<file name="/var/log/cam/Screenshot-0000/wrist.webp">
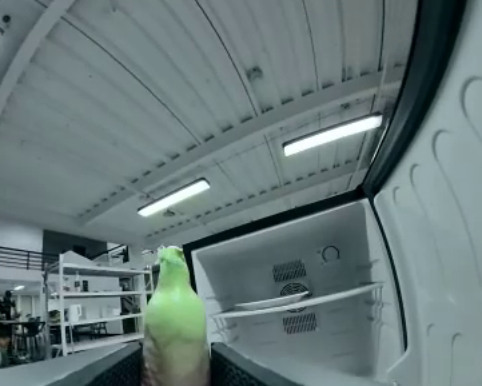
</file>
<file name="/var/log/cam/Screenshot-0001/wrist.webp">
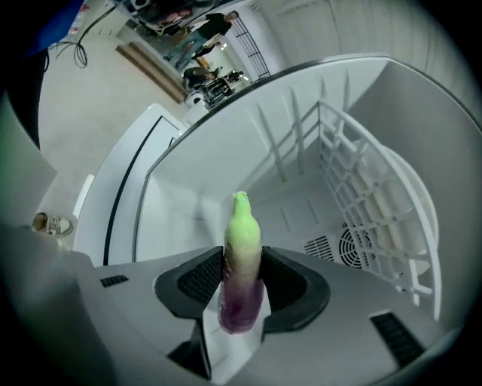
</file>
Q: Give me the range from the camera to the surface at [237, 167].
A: roughly 0.18 metres
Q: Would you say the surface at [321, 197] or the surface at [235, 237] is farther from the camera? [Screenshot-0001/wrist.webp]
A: the surface at [321, 197]
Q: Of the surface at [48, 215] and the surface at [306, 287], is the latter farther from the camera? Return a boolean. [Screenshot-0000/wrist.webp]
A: false
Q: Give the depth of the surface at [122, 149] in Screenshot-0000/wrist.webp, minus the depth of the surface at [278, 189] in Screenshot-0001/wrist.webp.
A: 1.87 metres
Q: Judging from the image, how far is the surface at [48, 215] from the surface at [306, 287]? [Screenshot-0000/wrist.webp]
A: roughly 3.87 metres
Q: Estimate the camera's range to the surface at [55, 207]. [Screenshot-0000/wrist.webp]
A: roughly 2.40 metres
